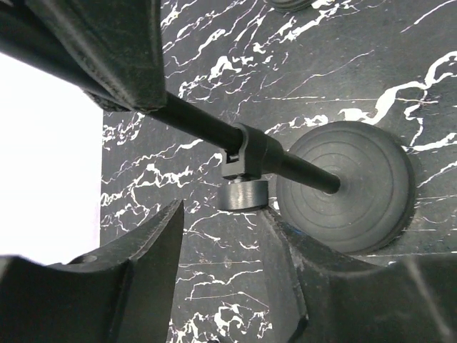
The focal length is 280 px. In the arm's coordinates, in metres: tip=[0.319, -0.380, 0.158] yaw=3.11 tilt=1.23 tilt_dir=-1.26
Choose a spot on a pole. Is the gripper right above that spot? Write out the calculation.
Pole: at (207, 125)
Spot straight below the gripper: (321, 218)
Error right in the image ≈ 0.025 m (measured parallel to the ground, though from here the point appears left of the landing spot)
Error up in the image ≈ 0.030 m
Image right, in the arm's axes = (cos(yaw), sin(yaw)) = (cos(3.11), sin(3.11)) = (-1.000, 0.032)
Image up, in the arm's axes = (-sin(yaw), cos(yaw)) = (-0.032, -1.000)
Move = error right · image right + error up · image up = 0.025 · (-1.000, 0.032) + 0.030 · (-0.032, -1.000) = (-0.026, -0.029) m
New position = tip + move = (0.319, -0.380) + (-0.026, -0.029) = (0.293, -0.409) m
Length of the move = √((-0.026)² + (-0.029)²) = 0.039 m
Lined up (within 0.02 m)? 0.039 ≥ 0.02, so no
